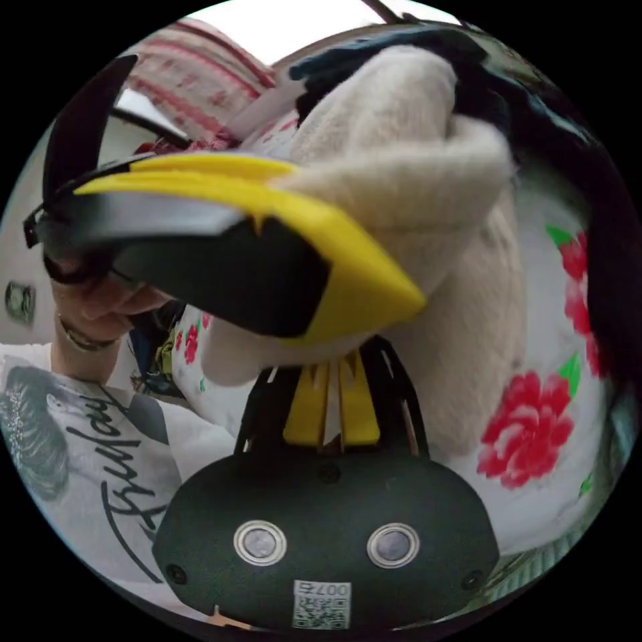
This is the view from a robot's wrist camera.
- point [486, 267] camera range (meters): 0.163
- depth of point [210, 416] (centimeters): 38.9
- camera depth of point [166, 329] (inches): 25.9
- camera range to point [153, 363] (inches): 24.7
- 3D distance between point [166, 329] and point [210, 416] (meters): 0.533
